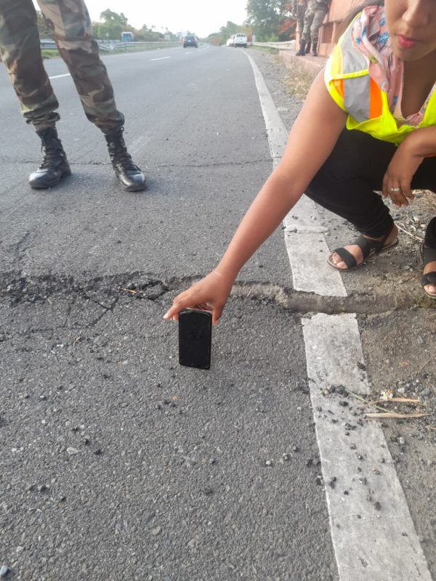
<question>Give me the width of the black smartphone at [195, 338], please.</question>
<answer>Approximately 0.07 m.</answer>
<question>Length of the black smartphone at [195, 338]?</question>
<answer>Roughly 0.13 m.</answer>
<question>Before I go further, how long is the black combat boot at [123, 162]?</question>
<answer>0.26 m or so.</answer>
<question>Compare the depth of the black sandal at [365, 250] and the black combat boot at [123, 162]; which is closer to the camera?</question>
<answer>Closer: the black sandal</answer>
